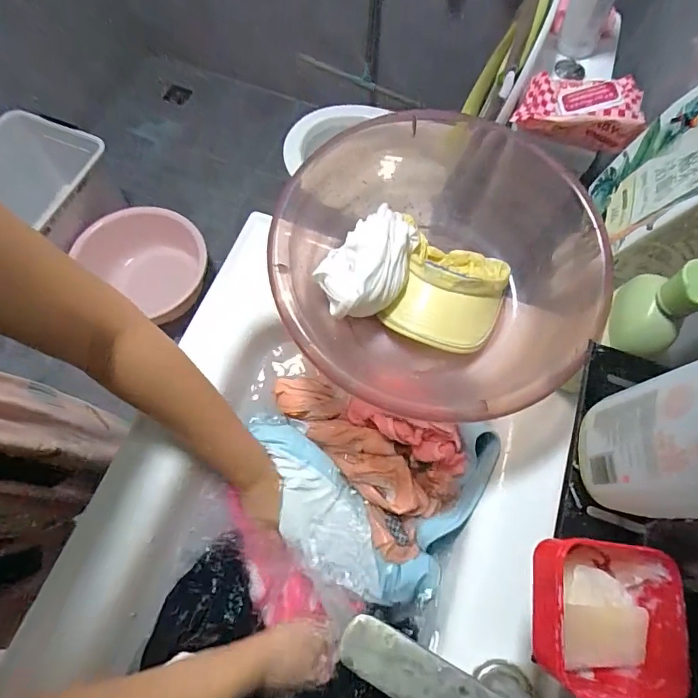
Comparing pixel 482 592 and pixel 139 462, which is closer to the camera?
pixel 139 462

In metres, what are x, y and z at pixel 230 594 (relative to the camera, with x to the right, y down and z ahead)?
(-0.129, 0.269, 0.488)

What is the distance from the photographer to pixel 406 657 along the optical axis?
300mm

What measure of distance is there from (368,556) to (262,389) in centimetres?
23.5

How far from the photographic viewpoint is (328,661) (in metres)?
0.45

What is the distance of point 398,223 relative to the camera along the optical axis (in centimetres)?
50.1

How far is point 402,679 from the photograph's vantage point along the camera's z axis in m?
0.29

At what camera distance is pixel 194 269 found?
1.43m

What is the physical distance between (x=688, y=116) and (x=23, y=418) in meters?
0.82

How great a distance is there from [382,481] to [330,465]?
65 mm

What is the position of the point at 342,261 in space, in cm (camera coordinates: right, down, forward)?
(-0.7, -9.7, 48.9)

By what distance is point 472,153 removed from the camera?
0.52 metres

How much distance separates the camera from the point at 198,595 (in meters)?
0.48

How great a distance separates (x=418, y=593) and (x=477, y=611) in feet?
0.39

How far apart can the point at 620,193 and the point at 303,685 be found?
2.149 ft

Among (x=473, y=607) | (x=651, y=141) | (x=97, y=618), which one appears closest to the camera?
(x=97, y=618)

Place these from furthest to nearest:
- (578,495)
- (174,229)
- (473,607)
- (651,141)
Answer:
(174,229) > (473,607) > (651,141) > (578,495)

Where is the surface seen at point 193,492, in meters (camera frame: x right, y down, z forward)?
(-0.174, 0.162, 0.503)

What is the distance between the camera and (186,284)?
1.45m

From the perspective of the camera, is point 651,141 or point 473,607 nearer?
point 651,141

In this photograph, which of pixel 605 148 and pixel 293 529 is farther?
pixel 605 148

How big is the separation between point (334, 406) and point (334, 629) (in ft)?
0.79

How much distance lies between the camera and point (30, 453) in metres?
0.54
